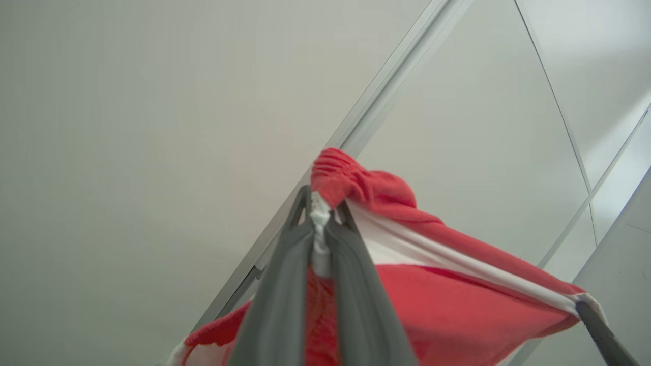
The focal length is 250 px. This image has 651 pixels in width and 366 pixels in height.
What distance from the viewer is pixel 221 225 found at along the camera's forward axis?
0.400 meters

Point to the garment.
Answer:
(457, 304)

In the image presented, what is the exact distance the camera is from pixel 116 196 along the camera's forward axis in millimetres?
334

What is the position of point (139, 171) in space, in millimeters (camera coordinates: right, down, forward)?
(-253, -6, 335)

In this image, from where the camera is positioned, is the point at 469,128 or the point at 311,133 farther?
the point at 469,128

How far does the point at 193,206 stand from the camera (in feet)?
1.230

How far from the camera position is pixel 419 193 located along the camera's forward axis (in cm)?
54.0

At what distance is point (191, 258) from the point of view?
399mm

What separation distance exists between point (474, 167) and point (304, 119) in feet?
1.404

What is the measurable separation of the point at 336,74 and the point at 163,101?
253 mm

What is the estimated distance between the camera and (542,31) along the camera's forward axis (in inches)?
20.64

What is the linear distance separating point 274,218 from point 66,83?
0.324 meters

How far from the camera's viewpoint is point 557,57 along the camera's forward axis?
568 mm

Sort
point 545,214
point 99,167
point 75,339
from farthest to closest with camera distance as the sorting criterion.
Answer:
point 545,214
point 75,339
point 99,167

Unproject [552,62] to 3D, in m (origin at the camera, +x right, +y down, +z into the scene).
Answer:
(0.544, -0.271, 0.564)

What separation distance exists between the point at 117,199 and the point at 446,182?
23.68 inches

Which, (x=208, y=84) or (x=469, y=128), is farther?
(x=469, y=128)

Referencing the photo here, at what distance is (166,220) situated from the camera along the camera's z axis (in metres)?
0.367
